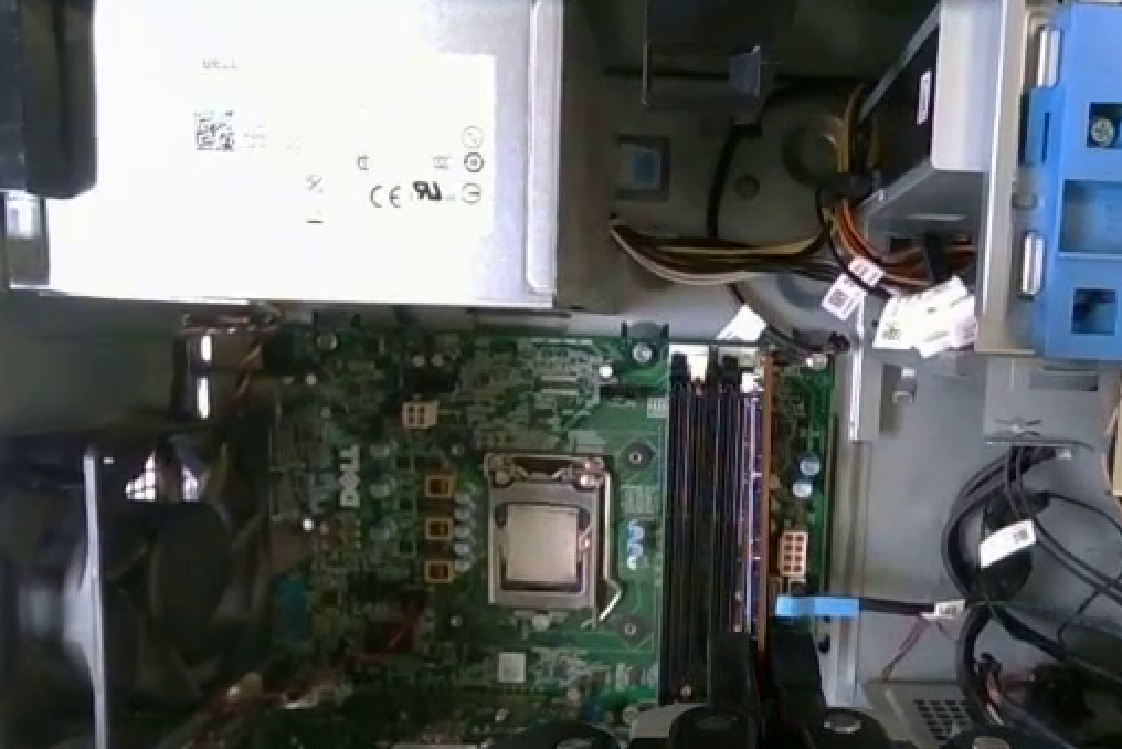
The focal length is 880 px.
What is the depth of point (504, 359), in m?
0.364
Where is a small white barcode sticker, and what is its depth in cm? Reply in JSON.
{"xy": [1017, 535], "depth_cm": 34.5}
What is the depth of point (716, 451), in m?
0.361
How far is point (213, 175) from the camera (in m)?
0.216
